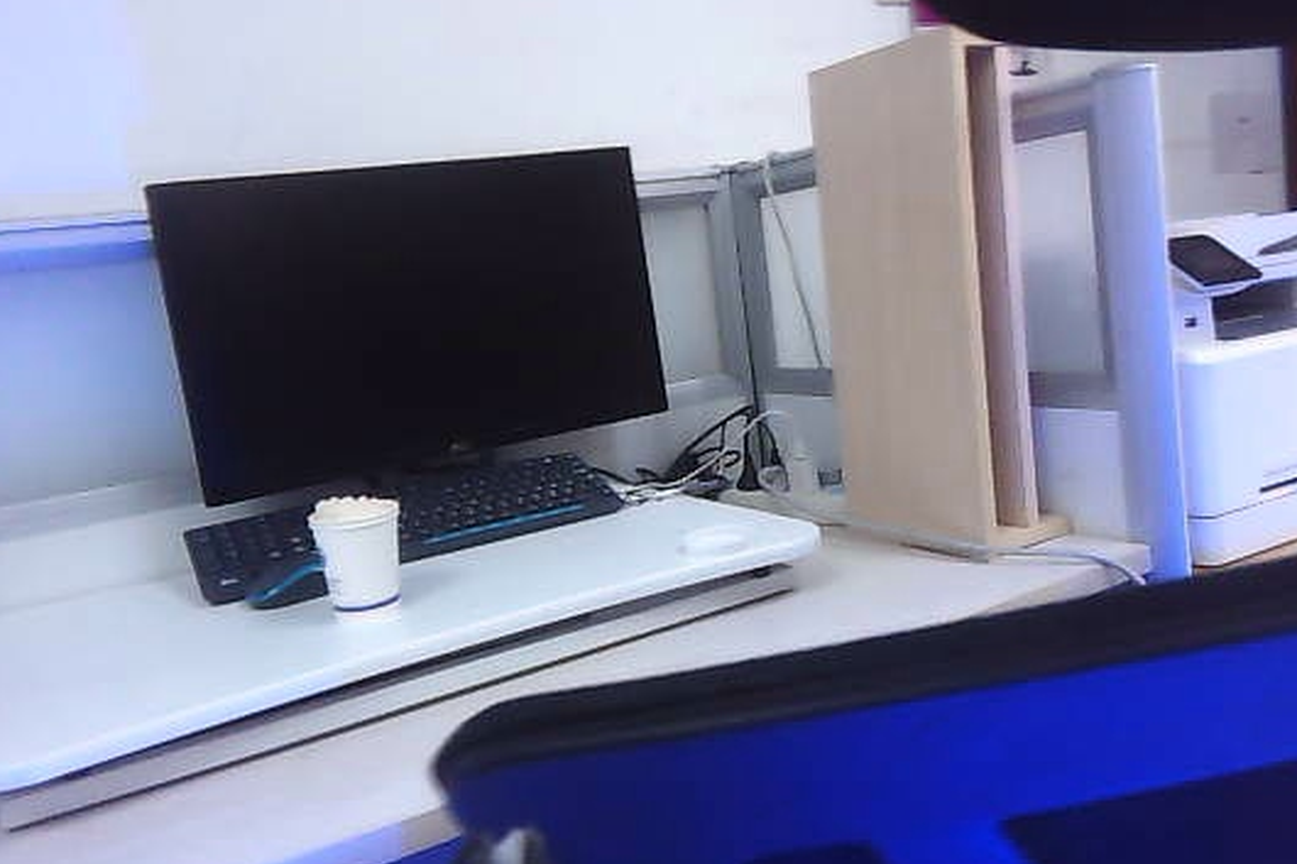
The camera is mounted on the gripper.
1. Determine the 3D coordinates of the paper cup in the camera frame, defined as x right, y down, z forward, and express them in centimeters.
-21.2, 11.4, 90.5
2. What translation vector, in centimeters, points from the camera to the screen? Axes: x right, y down, z forward.
-21.9, -10.8, 119.8
3. What is the position of the white printer expressed in the camera frame? Axes: x right, y down, z forward. Answer in centimeters.
63.3, 1.0, 106.7
